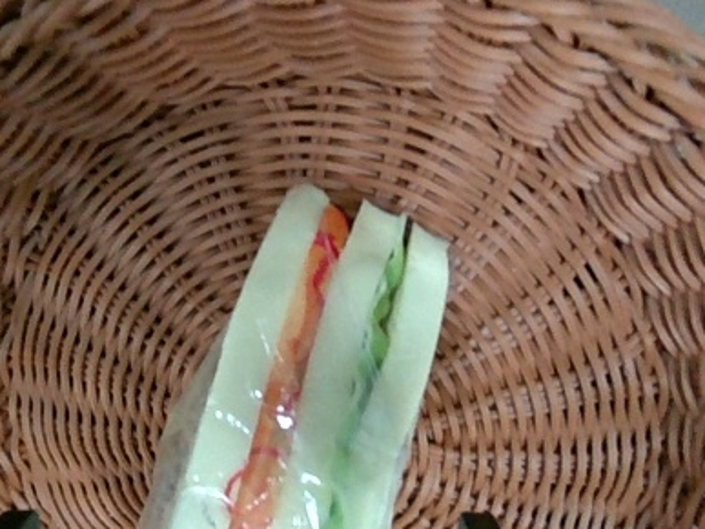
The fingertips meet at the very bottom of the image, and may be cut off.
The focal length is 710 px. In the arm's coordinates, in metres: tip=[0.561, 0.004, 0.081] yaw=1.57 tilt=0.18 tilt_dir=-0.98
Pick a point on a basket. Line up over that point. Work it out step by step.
Basket: at (592, 289)
Spot straight below the gripper: (255, 522)
Error right in the picture ≈ 0.088 m
Error up in the picture ≈ 0.040 m
Picture right, in the arm's axes = (cos(yaw), sin(yaw)) = (cos(1.57), sin(1.57)) = (0.001, 1.000)
Picture up, in the arm's axes = (-sin(yaw), cos(yaw)) = (-1.000, 0.001)
Move = error right · picture right + error up · picture up = 0.088 · (0.001, 1.000) + 0.040 · (-1.000, 0.001) = (-0.040, 0.088) m
New position = tip + move = (0.561, 0.004) + (-0.040, 0.088) = (0.521, 0.092) m
Length of the move = √((-0.040)² + 0.088²) = 0.097 m
Lined up to begin with (within 0.02 m)? 0.097 ≥ 0.02, so no
